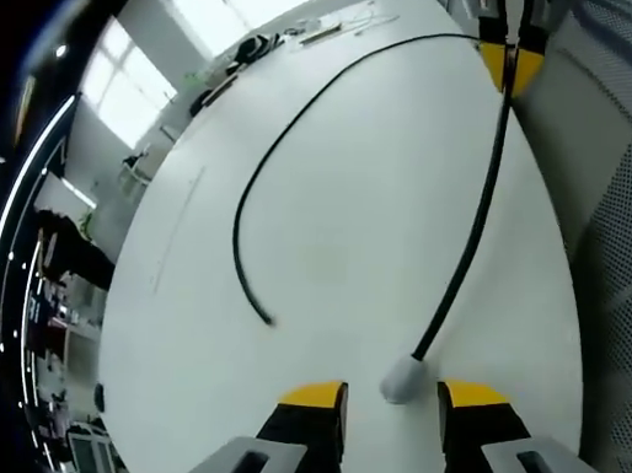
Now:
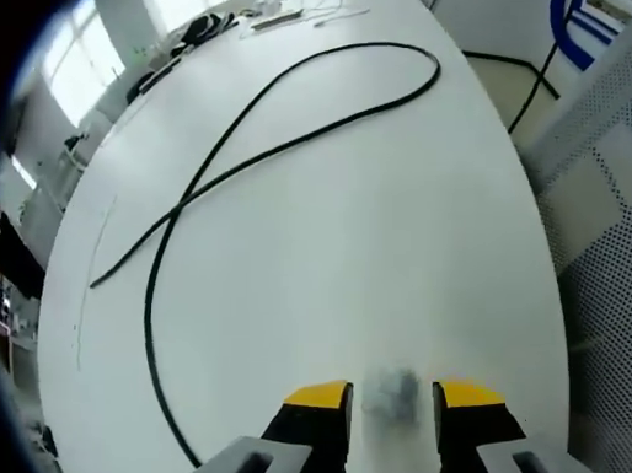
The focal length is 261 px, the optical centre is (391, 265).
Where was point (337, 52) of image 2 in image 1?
[377, 54]
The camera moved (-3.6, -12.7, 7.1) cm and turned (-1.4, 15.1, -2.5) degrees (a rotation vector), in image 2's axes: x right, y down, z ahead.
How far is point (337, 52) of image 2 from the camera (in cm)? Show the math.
In image 1: (377, 54)
Lens distortion: too large to triangulate
Depth by eye ≈ 29.4 cm
